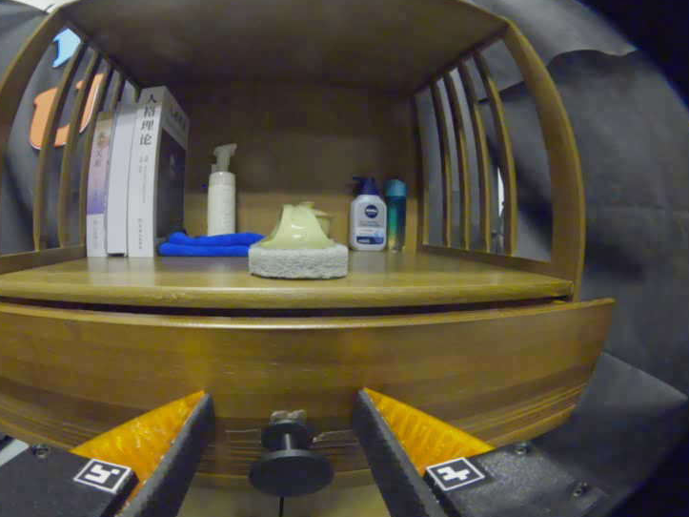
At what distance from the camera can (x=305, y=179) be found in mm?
503

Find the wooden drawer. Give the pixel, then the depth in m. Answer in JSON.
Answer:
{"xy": [276, 362], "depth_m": 0.135}

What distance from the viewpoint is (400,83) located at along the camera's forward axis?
19.14 inches

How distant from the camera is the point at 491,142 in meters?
0.35

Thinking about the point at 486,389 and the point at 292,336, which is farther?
the point at 486,389

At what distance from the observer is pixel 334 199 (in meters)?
0.52

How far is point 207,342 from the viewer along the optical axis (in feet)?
0.41

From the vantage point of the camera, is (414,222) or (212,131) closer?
(212,131)

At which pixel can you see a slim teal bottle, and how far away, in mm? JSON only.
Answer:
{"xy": [396, 214], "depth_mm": 527}

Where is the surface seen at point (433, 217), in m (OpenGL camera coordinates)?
(0.156, 0.083, -0.516)

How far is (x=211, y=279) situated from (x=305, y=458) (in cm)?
13.2

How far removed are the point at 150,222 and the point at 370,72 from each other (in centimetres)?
46.2

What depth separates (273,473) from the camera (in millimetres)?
93

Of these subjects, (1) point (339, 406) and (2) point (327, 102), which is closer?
(1) point (339, 406)

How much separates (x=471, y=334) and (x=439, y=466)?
4.05 inches

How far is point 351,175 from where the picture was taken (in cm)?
52.2

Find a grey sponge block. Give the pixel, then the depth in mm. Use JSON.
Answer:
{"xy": [298, 260], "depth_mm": 194}

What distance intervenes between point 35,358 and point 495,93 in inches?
21.30

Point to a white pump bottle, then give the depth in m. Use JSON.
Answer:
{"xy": [221, 195], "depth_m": 0.433}

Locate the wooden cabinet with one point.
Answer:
(276, 23)

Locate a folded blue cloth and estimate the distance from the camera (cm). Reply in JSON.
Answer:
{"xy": [207, 244], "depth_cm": 34.3}

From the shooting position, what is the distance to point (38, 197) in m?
0.19

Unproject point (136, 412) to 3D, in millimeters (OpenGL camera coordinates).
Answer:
(-110, -98, -118)
